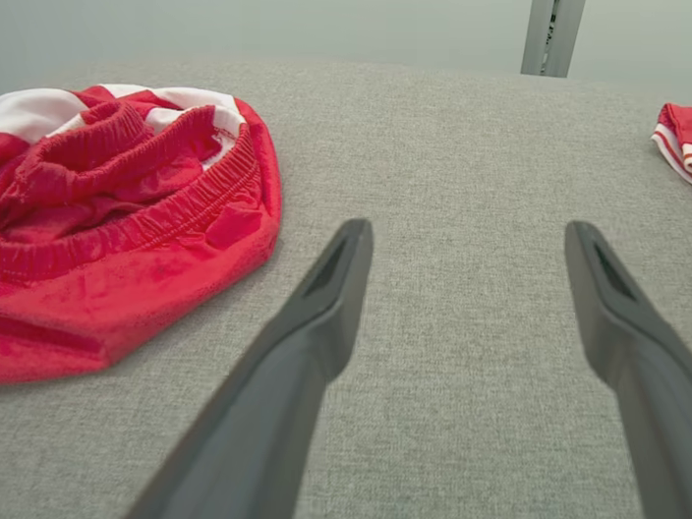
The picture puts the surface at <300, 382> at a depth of 3.0 inches.
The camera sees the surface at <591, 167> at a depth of 11.2 inches.
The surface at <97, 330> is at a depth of 7.9 inches.
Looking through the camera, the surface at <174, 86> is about 16.0 inches away.
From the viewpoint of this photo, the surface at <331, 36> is 28.6 inches away.
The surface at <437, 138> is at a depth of 12.6 inches.
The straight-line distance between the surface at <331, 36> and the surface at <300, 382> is 29.4 inches.
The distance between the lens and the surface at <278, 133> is 13.1 inches.
